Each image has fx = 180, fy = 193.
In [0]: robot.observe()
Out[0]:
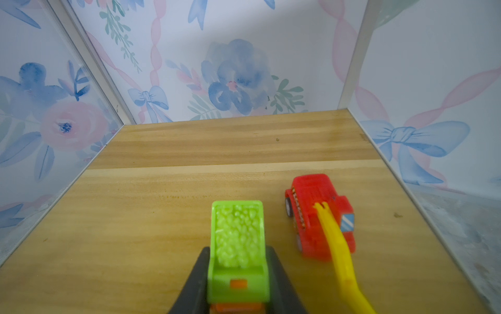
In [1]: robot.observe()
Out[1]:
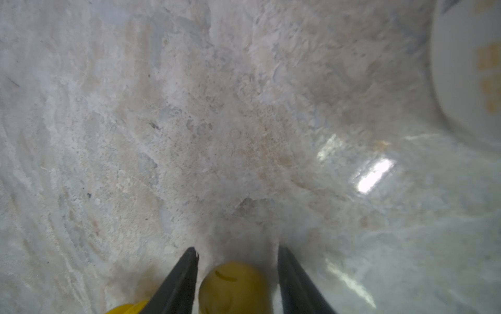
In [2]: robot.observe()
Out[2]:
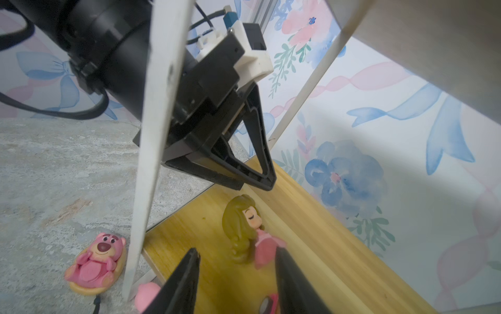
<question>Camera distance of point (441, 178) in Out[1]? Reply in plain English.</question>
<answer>The z-distance from the camera to point (441, 178) in Out[1] is 7.1 cm.</answer>
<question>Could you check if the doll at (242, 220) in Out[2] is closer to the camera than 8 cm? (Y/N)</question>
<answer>N.</answer>
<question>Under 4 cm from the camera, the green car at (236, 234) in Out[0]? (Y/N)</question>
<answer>N.</answer>
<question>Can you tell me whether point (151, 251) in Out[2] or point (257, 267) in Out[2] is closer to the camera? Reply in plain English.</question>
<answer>Out of point (151, 251) in Out[2] and point (257, 267) in Out[2], closest to the camera is point (151, 251) in Out[2].</answer>
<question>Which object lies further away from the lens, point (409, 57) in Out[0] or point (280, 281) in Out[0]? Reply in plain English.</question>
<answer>Depth comparison of point (409, 57) in Out[0] and point (280, 281) in Out[0]: the farther is point (409, 57) in Out[0].</answer>
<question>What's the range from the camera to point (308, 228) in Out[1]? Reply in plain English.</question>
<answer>Seen from the camera, point (308, 228) in Out[1] lies at a depth of 8.9 cm.</answer>
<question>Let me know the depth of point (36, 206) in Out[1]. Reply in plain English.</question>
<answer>From where the picture was taken, point (36, 206) in Out[1] is about 15.0 cm away.</answer>
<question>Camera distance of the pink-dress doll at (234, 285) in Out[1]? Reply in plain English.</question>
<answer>The pink-dress doll at (234, 285) in Out[1] appears at a camera distance of 8.6 cm.</answer>
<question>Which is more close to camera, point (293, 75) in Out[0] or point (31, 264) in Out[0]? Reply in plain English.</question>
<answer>Comparing how far point (293, 75) in Out[0] and point (31, 264) in Out[0] are from the camera, the nearer is point (31, 264) in Out[0].</answer>
